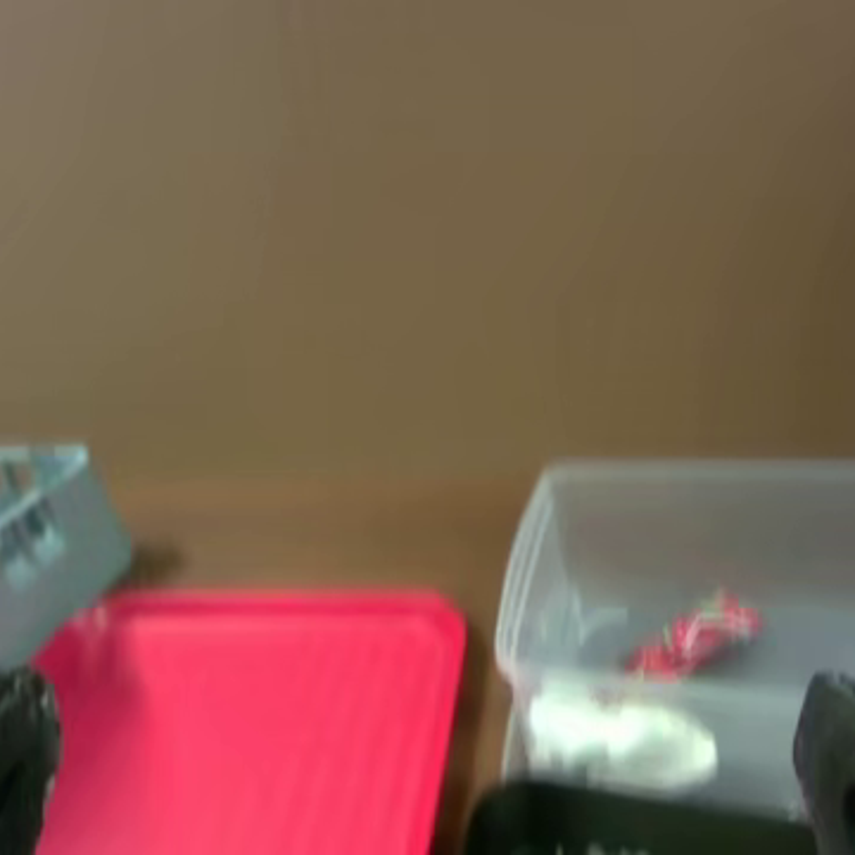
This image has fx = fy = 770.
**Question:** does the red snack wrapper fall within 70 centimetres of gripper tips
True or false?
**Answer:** True.

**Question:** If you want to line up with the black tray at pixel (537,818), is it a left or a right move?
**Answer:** Right.

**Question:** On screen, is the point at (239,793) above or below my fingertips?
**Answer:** Below.

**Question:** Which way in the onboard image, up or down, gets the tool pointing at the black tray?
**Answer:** Down.

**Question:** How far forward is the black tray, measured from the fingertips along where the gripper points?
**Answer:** About 17.7 centimetres.

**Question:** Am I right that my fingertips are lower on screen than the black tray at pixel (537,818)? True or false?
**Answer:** False.

